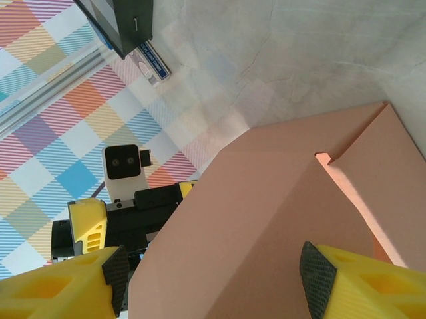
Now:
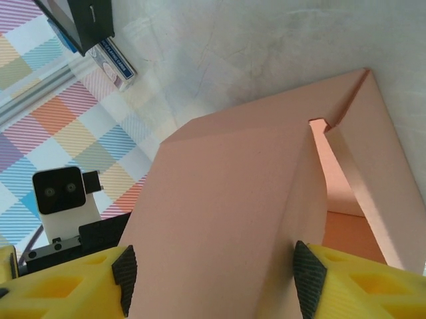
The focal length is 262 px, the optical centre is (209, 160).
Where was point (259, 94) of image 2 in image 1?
[297, 117]
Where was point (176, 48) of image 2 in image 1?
[215, 62]
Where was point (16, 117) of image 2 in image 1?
[51, 100]
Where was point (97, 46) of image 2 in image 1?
[136, 48]
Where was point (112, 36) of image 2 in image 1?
[150, 39]
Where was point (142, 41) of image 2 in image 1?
[181, 49]
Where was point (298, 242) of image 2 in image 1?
on the gripper
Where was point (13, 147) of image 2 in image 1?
[49, 129]
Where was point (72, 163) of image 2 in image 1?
[102, 145]
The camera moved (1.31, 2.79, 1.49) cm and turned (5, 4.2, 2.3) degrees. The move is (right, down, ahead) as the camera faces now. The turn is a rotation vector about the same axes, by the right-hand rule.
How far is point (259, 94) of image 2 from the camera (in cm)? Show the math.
Same point in image 1: (297, 117)
Lens distortion: small
Without the rotation = (297, 117) rotated by (-5, -4.2, -2.3) degrees = (274, 138)
Disparity in y = 138 − 94 = 44 px
Pixels from centre = 138 − 160 = -22 px
Depth = (focal length × move down − pixels from centre × move ahead) / disparity = (262 × 2.79 − (-22) × 1.49) / 44 = (730.98 − (-32.78)) / 44 = 763.76 / 44 = 17.4 cm
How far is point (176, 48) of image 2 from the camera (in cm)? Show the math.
Same point in image 1: (215, 62)
Lens distortion: small
Without the rotation = (215, 62) rotated by (-5, -4.2, -2.3) degrees = (192, 87)
Disparity in y = 87 − 48 = 39 px
Pixels from centre = 87 − 160 = -73 px
Depth = (focal length × move down − pixels from centre × move ahead) / disparity = (262 × 2.79 − (-73) × 1.49) / 39 = (730.98 − (-108.77)) / 39 = 839.75 / 39 = 21.5 cm
